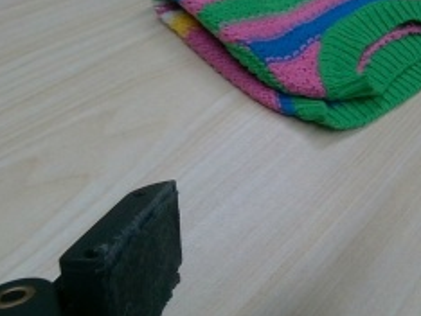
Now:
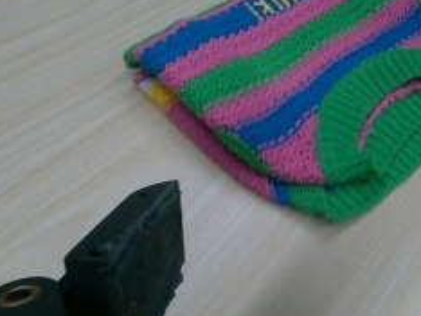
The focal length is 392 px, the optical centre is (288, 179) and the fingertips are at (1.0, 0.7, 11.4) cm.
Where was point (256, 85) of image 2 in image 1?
[266, 14]
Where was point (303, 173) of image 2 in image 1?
[305, 84]
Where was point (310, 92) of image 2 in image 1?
[314, 25]
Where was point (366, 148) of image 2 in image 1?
[363, 73]
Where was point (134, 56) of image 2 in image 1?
out of view
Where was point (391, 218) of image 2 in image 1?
[385, 134]
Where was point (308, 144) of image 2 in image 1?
[311, 64]
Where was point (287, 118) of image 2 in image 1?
[293, 41]
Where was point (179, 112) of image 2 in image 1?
[196, 36]
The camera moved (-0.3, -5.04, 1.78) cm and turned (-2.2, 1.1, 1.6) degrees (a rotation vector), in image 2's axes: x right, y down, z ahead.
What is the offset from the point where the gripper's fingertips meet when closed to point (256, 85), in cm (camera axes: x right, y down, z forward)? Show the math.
In image 1: (266, 14)
Lens distortion: small
Without the rotation = (266, 14) rotated by (2.2, -1.1, -1.6) degrees = (253, -3)
Shift in y = -3 - 85 = -88 px
Pixels from centre = -3 - 179 = -182 px
Depth = (focal length * move down - pixels from centre * move ahead) / shift = (392 * (-5.04) - (-182) * 1.78) / (-88) = (-1975.68 - (-323.96)) / (-88) = -1651.72 / (-88) = 18.8 cm
Right of the camera = (x - centre x) * depth / focal length = (256 - 288) * 18.8 / 392 = -1.5 cm
Down from the camera = (y - centre y) * depth / focal length = (85 - 179) * 18.8 / 392 = -4.5 cm
Offset = (right, down, depth) - fingertips = (-1.5, -4.5, 18.8) - (1.0, 0.7, 11.4) = (-2.5, -5.2, 7.4) cm
Between the fingers? no
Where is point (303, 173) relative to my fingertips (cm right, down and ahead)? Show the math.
In image 1: (305, 84)
Lens distortion: small
Without the rotation = (305, 84) rotated by (2.2, -1.1, -1.6) degrees = (295, 68)
Shift in y = 68 - 173 = -105 px
Pixels from centre = 68 - 179 = -111 px
Depth = (focal length * move down - pixels from centre * move ahead) / shift = (392 * (-5.04) - (-111) * 1.78) / (-105) = (-1975.68 - (-197.58)) / (-105) = -1778.1 / (-105) = 16.9 cm
Right of the camera = (x - centre x) * depth / focal length = (303 - 288) * 16.9 / 392 = 0.6 cm
Down from the camera = (y - centre y) * depth / focal length = (173 - 179) * 16.9 / 392 = -0.3 cm
Offset = (right, down, depth) - fingertips = (0.6, -0.3, 16.9) - (1.0, 0.7, 11.4) = (-0.4, -1.0, 5.5) cm
Between the fingers? no
